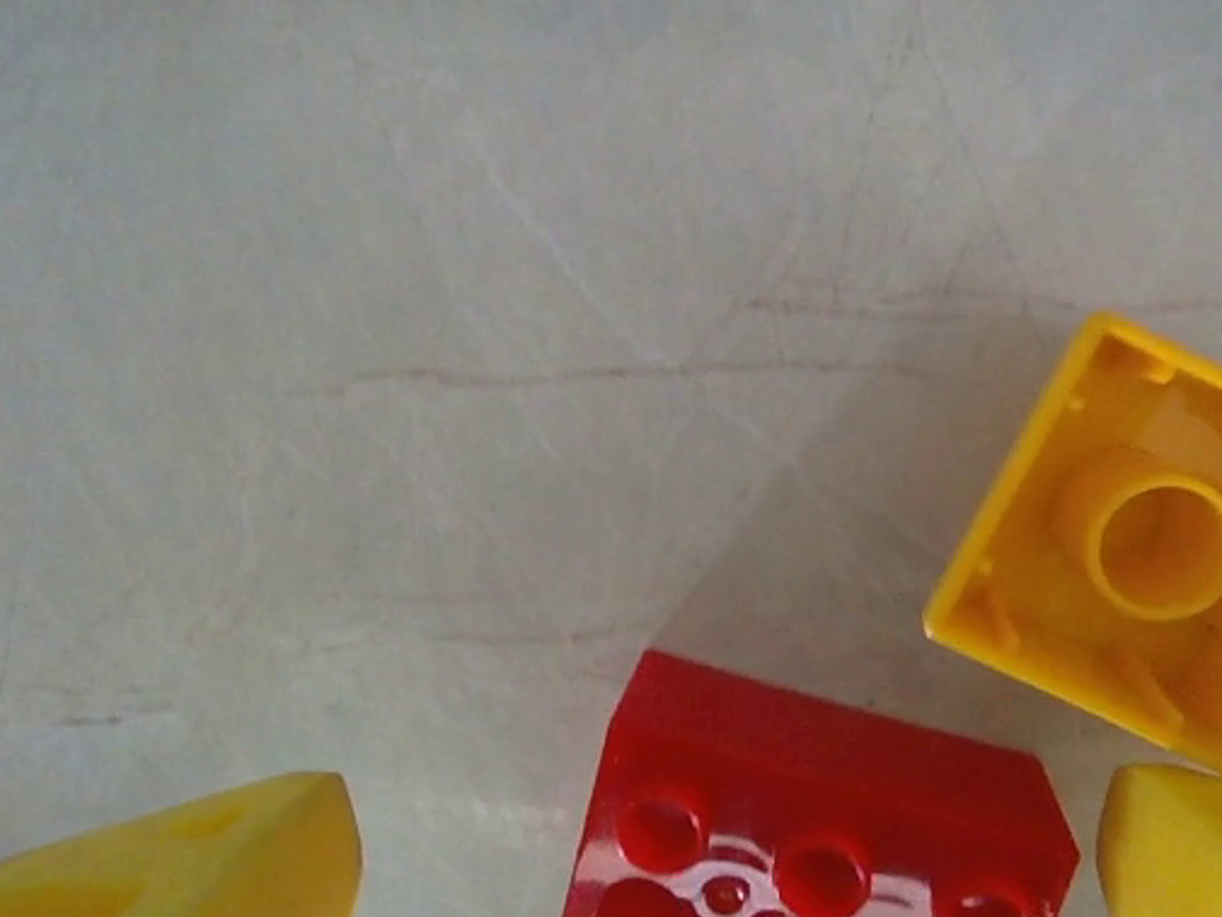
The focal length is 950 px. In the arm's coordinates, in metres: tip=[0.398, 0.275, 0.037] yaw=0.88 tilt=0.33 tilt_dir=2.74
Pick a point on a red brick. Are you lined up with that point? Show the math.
Red brick: at (807, 869)
Spot straight below the gripper: (725, 819)
Error right in the picture ≈ 0.007 m
Error up in the picture ≈ -0.004 m
Picture right, in the arm's axes = (cos(yaw), sin(yaw)) = (cos(0.88), sin(0.88)) = (0.637, 0.771)
Picture up, in the arm's axes = (-sin(yaw), cos(yaw)) = (-0.771, 0.637)
Move = error right * picture right + error up * picture up = 0.007 * (0.637, 0.771) + (-0.004) * (-0.771, 0.637) = (0.008, 0.003) m
Goal = tip + move = (0.398, 0.275) + (0.008, 0.003) = (0.406, 0.278) m
Length of the move = sqrt(0.008^2 + 0.003^2) = 0.009 m
Lined up (within 0.02 m)? 0.009 < 0.02, so yes
